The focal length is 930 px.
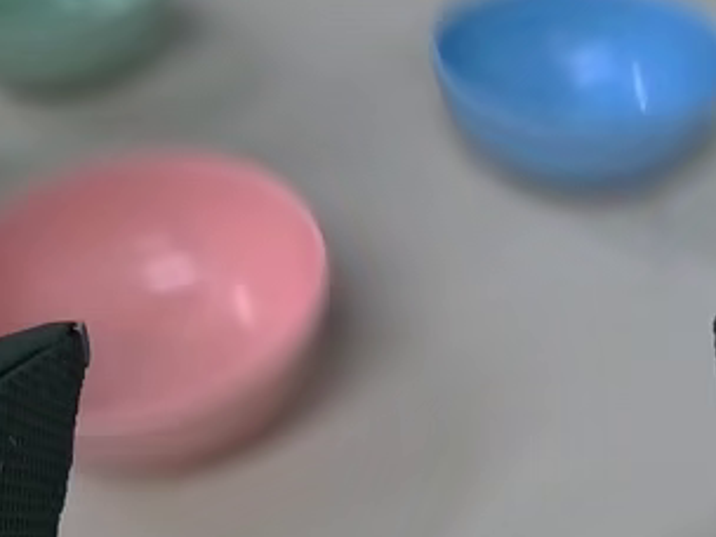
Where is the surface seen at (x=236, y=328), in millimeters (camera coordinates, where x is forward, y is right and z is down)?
(348, -47, 22)

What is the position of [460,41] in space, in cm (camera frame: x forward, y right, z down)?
(41.8, 4.6, -10.4)

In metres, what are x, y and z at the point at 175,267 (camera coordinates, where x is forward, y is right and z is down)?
(0.362, -0.073, -0.001)

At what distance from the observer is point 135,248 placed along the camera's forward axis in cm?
35.3

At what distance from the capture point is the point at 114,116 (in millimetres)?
459

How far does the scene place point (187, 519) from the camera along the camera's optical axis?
0.296 meters

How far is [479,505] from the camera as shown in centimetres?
30.2

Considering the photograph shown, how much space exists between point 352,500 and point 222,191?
0.124 m

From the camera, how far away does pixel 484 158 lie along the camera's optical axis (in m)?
0.434

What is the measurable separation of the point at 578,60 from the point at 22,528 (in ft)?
1.373

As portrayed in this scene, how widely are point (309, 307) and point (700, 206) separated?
0.210 metres

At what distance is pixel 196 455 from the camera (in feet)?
0.968

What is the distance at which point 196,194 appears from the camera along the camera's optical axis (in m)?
0.347

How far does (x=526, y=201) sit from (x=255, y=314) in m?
0.138

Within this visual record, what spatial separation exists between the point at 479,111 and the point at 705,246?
0.114m

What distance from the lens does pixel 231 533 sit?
293mm

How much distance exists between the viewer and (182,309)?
13.96 inches
